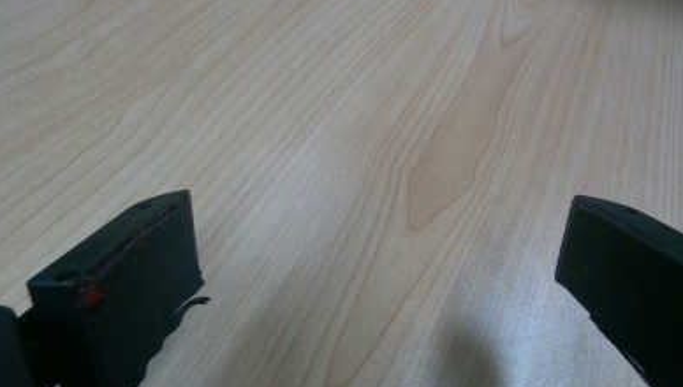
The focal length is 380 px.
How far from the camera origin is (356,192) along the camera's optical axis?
0.466ft

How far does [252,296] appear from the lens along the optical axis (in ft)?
0.386

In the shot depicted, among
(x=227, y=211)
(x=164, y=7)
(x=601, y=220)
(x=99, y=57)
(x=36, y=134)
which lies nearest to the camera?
(x=601, y=220)

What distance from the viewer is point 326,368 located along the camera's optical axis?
0.347 feet

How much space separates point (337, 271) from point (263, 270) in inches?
0.94

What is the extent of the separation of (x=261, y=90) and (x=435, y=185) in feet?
0.294

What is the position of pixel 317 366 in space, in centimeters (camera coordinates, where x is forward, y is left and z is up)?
(10.6, 0.7, -4.8)

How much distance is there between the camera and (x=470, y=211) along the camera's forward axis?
13.8 cm

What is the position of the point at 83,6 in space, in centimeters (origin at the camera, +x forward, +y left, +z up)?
(21.4, 14.5, 10.6)

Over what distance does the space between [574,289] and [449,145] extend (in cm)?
8.4

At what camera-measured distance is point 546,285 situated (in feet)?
0.400

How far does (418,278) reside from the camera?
0.122 m

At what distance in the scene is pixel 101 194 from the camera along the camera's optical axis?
139mm

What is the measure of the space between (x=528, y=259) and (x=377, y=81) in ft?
0.337

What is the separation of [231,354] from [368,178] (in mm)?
76

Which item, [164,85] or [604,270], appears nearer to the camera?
[604,270]

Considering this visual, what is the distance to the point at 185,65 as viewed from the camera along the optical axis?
18.4cm

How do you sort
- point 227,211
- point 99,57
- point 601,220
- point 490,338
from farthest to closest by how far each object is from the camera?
point 99,57 → point 227,211 → point 490,338 → point 601,220

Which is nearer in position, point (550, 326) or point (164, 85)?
point (550, 326)

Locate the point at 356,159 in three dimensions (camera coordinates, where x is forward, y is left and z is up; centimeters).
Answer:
(15.2, -0.6, 1.4)

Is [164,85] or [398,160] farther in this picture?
[164,85]

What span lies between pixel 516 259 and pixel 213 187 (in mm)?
110

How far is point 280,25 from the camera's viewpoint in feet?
0.678
